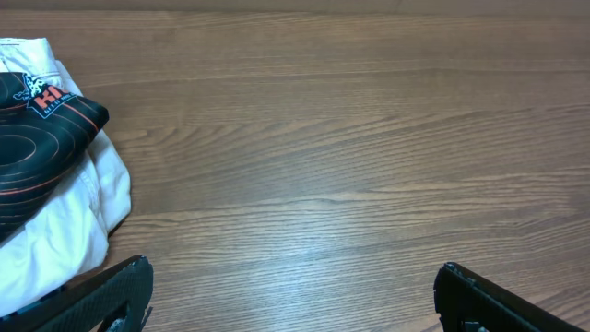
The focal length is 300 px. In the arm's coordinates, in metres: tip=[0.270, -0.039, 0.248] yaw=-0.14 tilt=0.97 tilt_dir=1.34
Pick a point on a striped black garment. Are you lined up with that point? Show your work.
Striped black garment: pixel (52, 121)
Where the gripper would land if lowered vertically: (260, 314)
Offset right in the picture ≈ -0.209 m
Offset up in the picture ≈ 0.153 m
Picture right, in the arm's axes = (cos(yaw), sin(yaw)) = (cos(-0.14), sin(-0.14)) = (0.990, -0.140)
Picture up, in the arm's axes = (-sin(yaw), cos(yaw)) = (0.140, 0.990)
Move = offset right * picture right + offset up * picture up = -0.209 * (0.990, -0.140) + 0.153 * (0.140, 0.990) = (-0.185, 0.181) m
Goal = tip + move = (0.270, -0.039) + (-0.185, 0.181) = (0.085, 0.142) m
Distance to move = sqrt((-0.185)^2 + 0.181^2) = 0.259 m
Lined up (within 0.02 m)? 0.259 >= 0.02, so no
